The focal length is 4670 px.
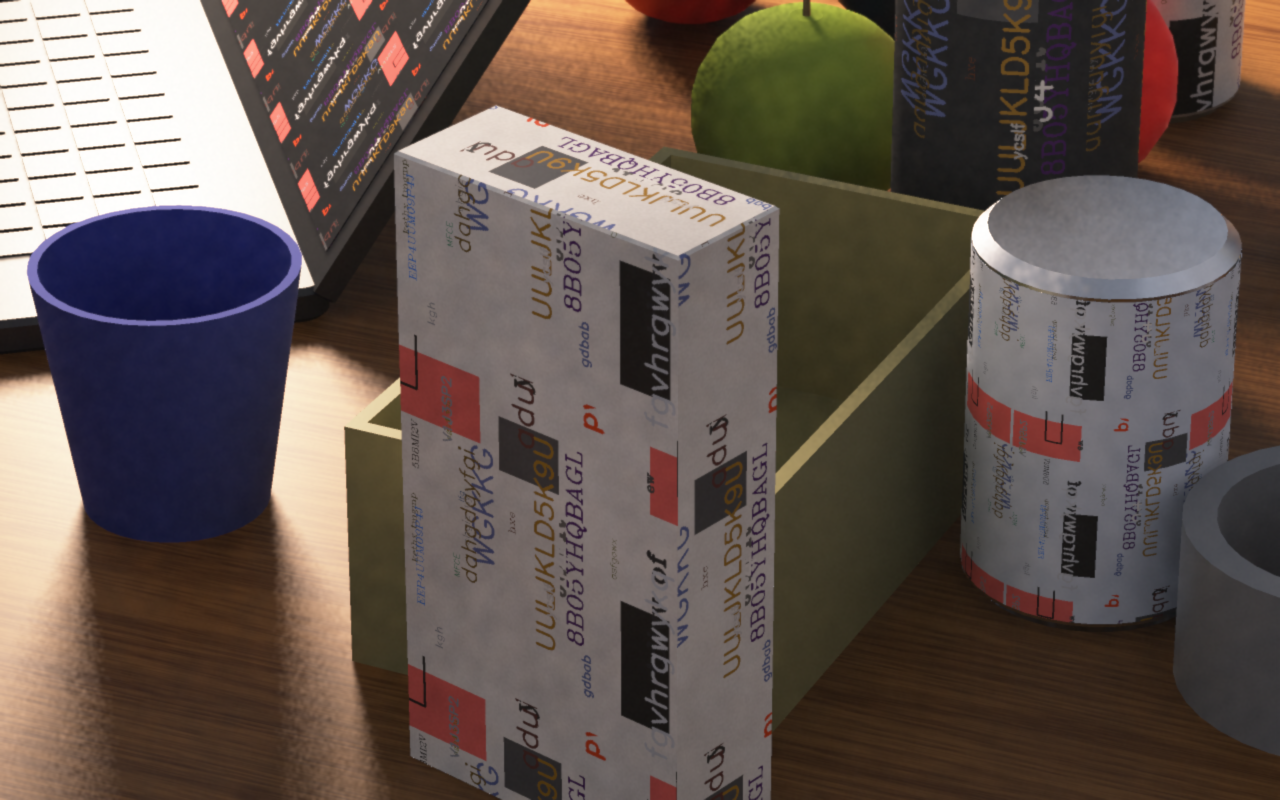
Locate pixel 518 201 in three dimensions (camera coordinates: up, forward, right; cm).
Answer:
(4.8, 114.1, -3.0)

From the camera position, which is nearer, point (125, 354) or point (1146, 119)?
point (125, 354)

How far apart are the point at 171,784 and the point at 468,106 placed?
442mm

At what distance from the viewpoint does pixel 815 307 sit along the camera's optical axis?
4.634 ft

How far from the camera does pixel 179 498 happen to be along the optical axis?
4.402 feet

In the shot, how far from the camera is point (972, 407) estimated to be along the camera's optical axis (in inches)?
51.17

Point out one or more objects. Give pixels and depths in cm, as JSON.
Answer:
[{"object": "box", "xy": [585, 467], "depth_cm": 115.9}, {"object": "can", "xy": [1093, 395], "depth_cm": 126.7}]

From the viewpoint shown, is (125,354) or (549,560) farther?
(125,354)

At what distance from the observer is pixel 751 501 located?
1.166 meters

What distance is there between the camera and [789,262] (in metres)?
1.410

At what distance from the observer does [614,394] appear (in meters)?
1.143

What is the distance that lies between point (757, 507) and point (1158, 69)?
410mm

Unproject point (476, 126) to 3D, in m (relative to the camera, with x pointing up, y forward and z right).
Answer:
(0.069, 1.177, -0.041)

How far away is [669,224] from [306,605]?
239 mm

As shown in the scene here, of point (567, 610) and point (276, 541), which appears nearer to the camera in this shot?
point (567, 610)

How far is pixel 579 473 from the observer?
1162 millimetres

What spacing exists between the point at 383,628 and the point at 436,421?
110 mm

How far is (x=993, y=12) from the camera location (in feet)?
4.534
